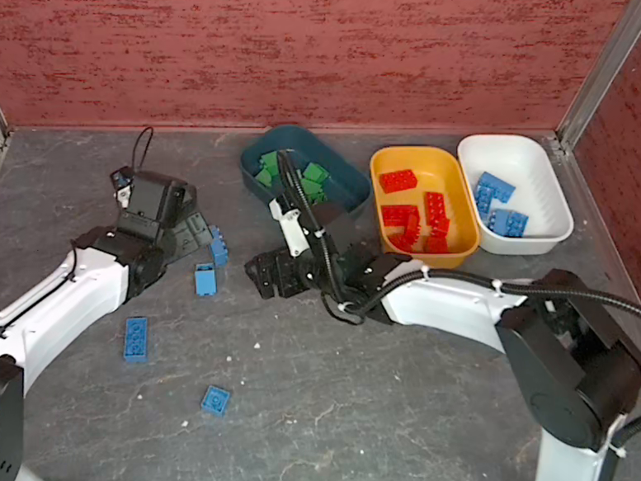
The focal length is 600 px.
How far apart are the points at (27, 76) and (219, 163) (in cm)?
41.5
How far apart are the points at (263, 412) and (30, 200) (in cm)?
58.9
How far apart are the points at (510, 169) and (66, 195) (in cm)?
85.6
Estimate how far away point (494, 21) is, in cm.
106.1
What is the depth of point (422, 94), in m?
1.20
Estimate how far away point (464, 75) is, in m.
1.16
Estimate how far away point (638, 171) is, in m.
1.05
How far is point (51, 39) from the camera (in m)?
1.11
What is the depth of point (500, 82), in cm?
117.2
